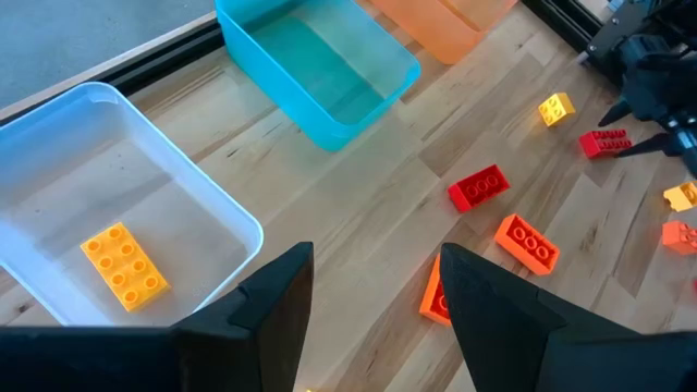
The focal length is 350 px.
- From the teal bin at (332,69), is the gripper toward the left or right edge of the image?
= right
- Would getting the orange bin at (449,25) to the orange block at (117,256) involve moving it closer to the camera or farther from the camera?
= closer
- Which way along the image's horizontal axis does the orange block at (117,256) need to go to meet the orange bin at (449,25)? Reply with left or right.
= right
